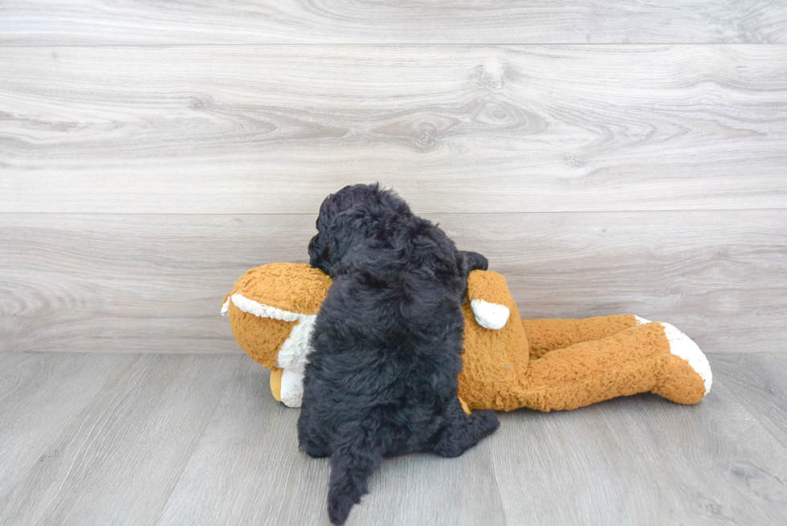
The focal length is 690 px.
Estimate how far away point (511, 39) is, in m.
0.928
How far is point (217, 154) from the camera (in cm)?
96.2
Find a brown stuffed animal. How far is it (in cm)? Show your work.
Pixel: (487, 348)
Endpoints: (222, 311), (707, 372)
Size in the image = √((707 - 222)² + (372 - 311)²) = 489 px
Actual size ≈ 60.0 cm
Depth = focal length × actual size / size in the image = 690 × 60.0 / 489 = 84.7 cm
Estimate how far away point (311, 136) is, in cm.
95.2
